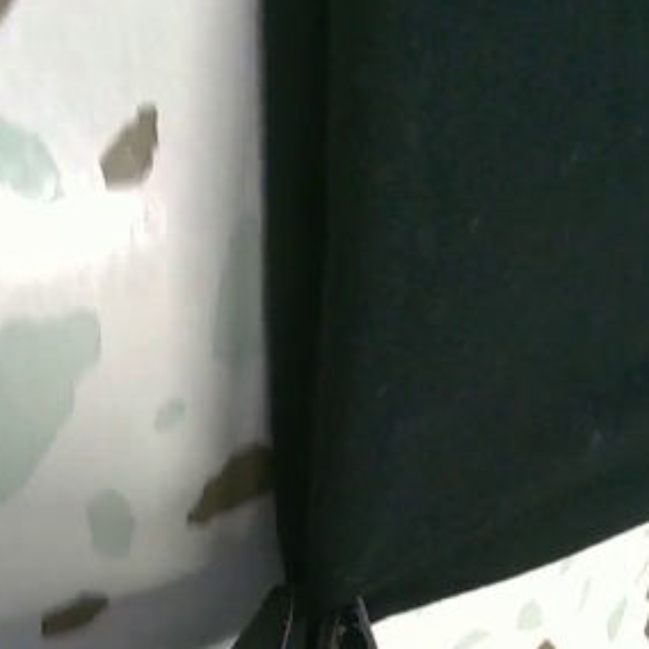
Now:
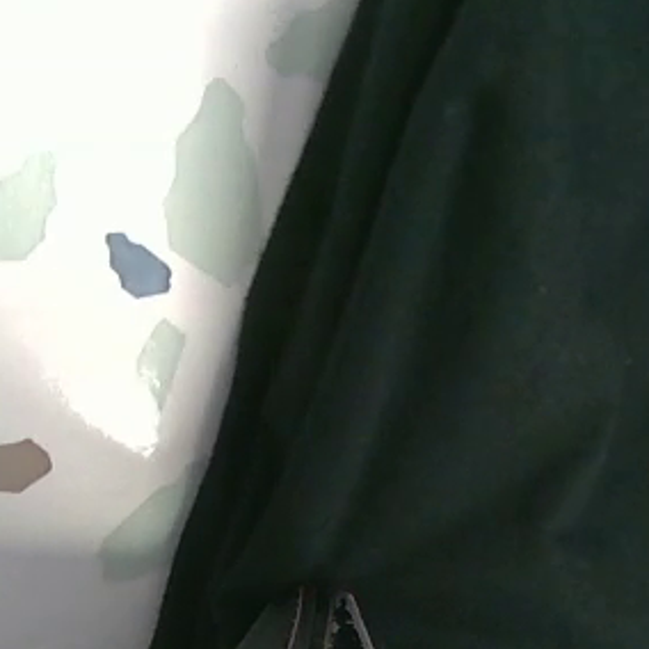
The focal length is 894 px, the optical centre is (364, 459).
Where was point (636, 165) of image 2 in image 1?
out of view
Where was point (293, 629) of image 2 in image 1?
on the gripper
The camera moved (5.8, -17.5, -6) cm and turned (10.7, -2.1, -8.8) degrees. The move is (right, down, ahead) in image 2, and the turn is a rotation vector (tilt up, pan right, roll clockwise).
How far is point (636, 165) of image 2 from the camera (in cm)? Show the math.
In image 1: out of view, so can't triangulate
Depth by eye ≈ 16.6 cm
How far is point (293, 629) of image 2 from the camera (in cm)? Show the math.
In image 1: it moves with the camera, so can't triangulate
Depth by eye ≈ 12.1 cm
